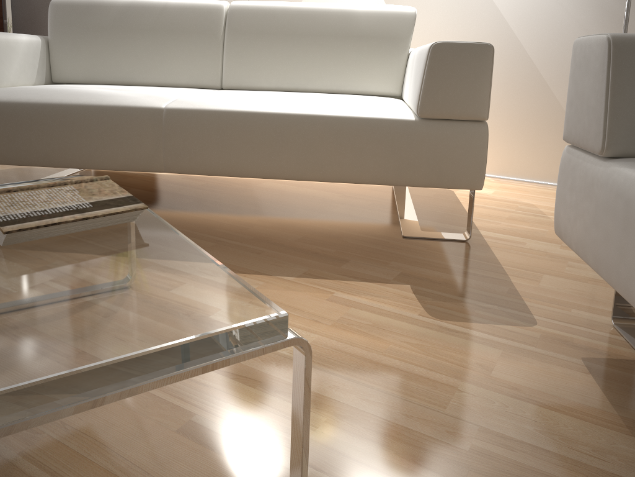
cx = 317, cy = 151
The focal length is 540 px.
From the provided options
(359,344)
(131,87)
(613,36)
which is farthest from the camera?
(131,87)

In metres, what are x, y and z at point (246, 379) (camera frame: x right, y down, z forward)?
(-0.12, 0.37, 0.89)

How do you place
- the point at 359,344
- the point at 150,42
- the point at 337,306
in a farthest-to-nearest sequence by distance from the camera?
the point at 150,42 > the point at 337,306 > the point at 359,344

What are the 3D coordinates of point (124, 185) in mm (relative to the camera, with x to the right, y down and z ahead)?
(-770, 135, 2172)

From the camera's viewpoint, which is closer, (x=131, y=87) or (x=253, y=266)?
(x=253, y=266)

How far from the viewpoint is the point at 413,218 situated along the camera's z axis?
1827 millimetres

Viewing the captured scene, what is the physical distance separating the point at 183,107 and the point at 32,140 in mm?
448

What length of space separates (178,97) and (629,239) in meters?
1.25

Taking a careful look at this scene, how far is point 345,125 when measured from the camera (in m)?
1.46

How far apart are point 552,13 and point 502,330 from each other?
68.0 inches

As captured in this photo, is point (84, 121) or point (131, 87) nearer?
point (84, 121)

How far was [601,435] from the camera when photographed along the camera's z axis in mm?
779

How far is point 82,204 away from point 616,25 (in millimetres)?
2214

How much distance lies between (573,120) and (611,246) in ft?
0.88

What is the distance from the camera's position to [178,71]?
2092 mm

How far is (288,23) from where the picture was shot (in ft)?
6.79

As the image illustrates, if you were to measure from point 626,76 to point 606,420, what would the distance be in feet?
1.74

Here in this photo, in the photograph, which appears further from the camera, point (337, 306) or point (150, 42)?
point (150, 42)

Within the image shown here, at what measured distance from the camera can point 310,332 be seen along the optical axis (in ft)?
3.43

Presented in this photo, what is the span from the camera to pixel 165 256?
0.73 m

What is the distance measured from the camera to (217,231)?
163 centimetres

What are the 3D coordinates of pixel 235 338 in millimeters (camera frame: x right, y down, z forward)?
(-82, 187, 546)

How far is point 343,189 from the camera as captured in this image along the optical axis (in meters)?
2.22
